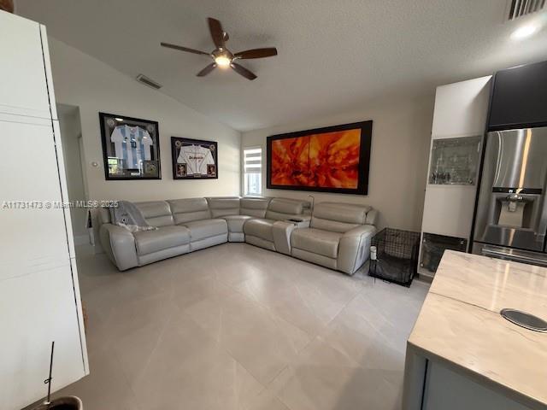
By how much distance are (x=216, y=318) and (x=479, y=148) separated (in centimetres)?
310

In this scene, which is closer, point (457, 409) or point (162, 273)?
point (457, 409)

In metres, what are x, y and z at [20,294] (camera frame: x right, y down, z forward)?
(-1.28, 0.45, 1.10)

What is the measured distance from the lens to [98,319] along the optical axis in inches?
77.1

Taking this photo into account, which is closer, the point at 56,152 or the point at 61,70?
the point at 56,152

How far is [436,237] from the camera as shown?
2.57m

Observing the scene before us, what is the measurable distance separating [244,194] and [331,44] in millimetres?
3922

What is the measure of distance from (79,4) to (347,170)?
402 centimetres

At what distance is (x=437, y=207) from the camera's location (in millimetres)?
2477

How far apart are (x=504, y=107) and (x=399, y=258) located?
6.60ft

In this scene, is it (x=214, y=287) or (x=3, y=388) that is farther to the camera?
(x=214, y=287)

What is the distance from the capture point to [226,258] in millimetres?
3418

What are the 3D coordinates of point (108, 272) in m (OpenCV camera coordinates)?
(-2.22, 0.91, 2.92)

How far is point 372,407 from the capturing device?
1.25 metres

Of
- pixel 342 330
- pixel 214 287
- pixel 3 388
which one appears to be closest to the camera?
pixel 3 388

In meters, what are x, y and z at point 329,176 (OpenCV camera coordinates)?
(1.02, -0.52, 3.93)

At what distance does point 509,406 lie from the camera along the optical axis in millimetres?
591

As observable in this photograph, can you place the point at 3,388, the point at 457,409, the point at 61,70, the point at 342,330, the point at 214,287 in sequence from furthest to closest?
the point at 61,70 → the point at 214,287 → the point at 342,330 → the point at 3,388 → the point at 457,409

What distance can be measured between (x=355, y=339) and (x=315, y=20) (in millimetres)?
2852

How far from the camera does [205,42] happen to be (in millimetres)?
2613

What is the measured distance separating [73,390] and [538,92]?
4071 millimetres

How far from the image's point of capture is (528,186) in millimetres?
1885

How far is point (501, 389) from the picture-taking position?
1.75 feet
